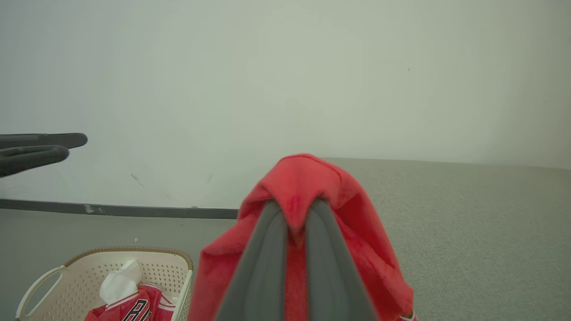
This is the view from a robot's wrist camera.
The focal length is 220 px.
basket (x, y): (165, 267)
